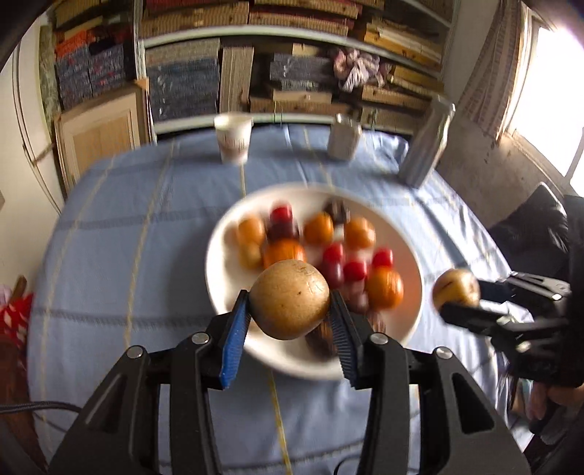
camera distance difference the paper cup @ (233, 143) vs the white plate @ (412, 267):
112 millimeters
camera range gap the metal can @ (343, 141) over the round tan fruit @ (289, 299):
312 millimeters
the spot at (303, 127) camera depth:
509 millimeters
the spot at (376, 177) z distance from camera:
435 millimeters
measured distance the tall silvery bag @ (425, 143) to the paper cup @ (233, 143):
374 millimeters
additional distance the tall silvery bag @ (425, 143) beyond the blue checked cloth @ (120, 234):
88 millimeters
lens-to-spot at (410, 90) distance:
1009 millimeters
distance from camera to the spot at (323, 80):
1021 millimeters
